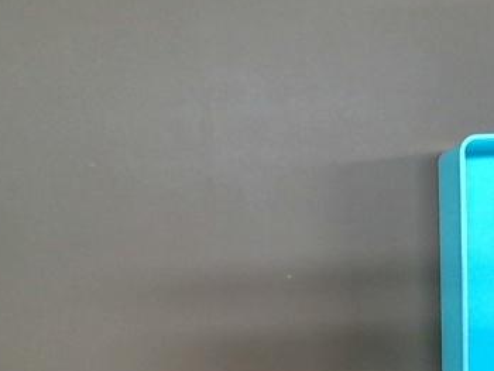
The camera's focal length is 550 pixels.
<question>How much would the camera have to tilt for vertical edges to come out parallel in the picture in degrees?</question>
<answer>~86°</answer>
